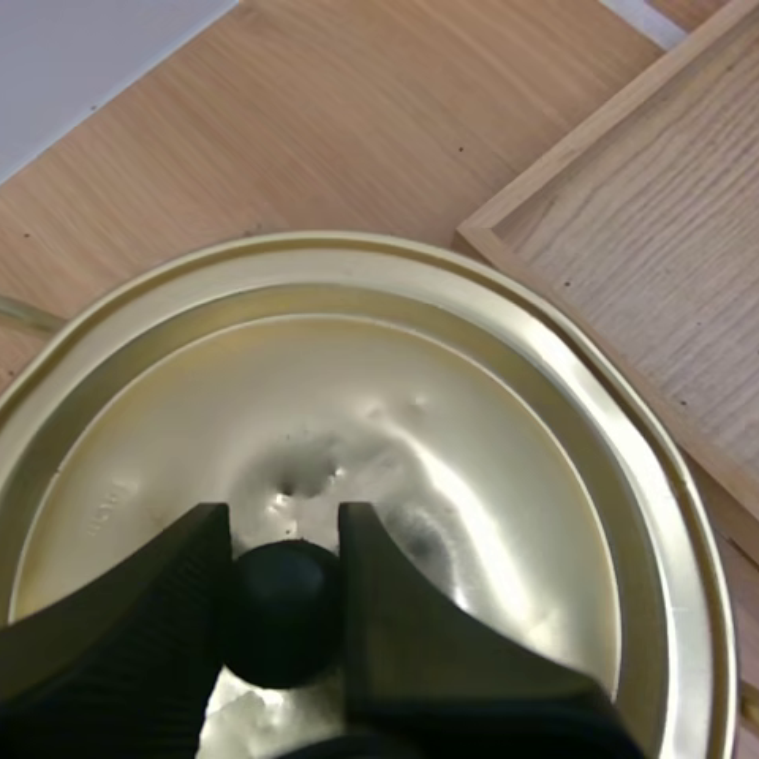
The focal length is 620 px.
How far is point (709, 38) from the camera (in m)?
0.213
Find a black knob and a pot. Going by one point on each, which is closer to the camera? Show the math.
Black knob: pixel (282, 604), depth ~ 11.1 cm
Pot: pixel (279, 375), depth ~ 14.4 cm
Depths: 11.1 < 14.4
Answer: black knob
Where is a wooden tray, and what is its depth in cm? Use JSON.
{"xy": [682, 222], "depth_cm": 21.4}
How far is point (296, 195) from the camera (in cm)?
23.7
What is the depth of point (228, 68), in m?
0.253
